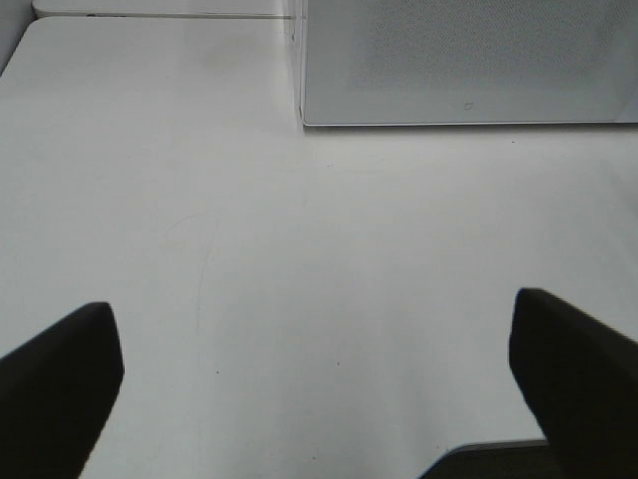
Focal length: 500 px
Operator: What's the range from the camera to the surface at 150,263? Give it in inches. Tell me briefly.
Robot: 16.8 inches or so.
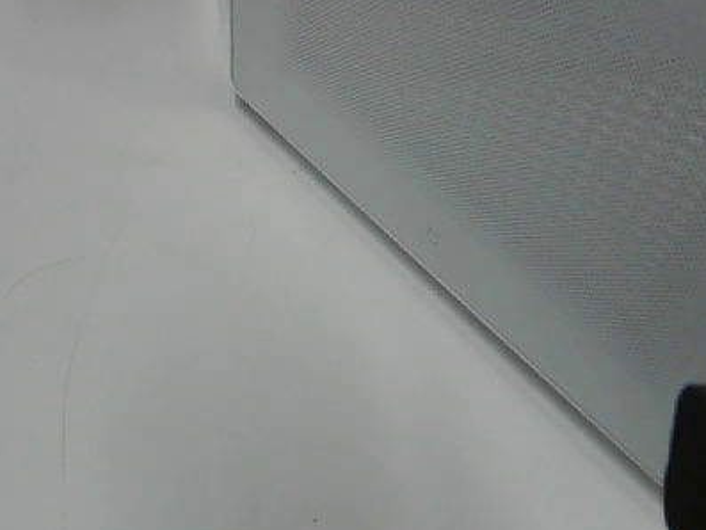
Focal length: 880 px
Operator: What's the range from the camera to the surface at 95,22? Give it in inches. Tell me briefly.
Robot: 23.0 inches or so.
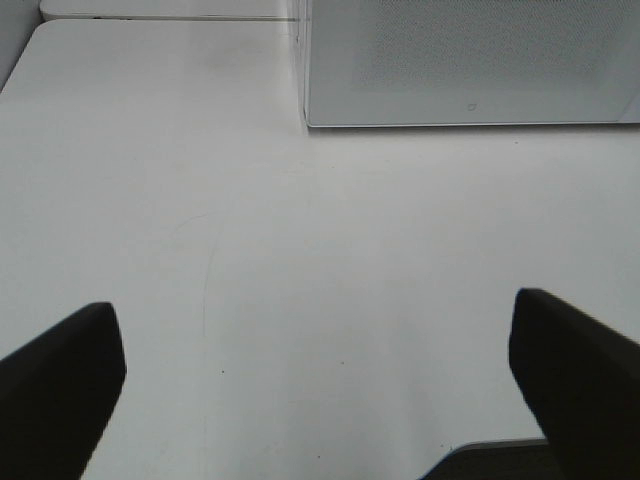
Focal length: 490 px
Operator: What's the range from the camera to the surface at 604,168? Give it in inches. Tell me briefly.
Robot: 20.9 inches or so.
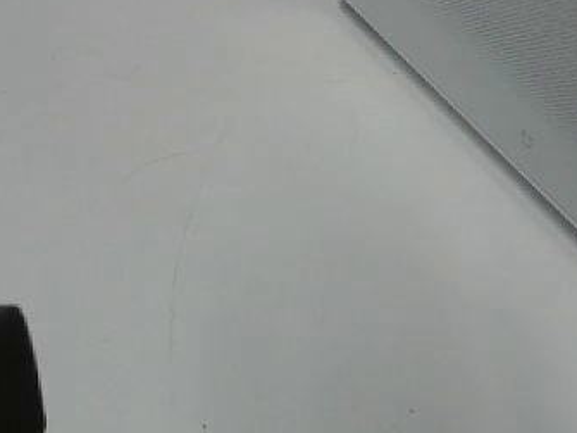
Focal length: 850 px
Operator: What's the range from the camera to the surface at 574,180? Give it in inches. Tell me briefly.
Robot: 16.0 inches or so.
